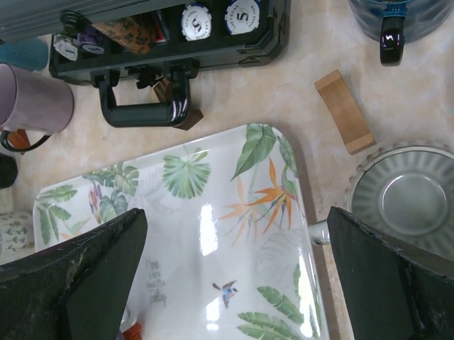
Operator: can you tell me if the tray at (225, 286) is down or up from the wooden block at (331, 86) in the picture?
Robot: down
Operator: For the wooden block at (331, 86), the stationary target, which direction must the tray at (225, 286) be moved horizontally in the image?
Robot: right
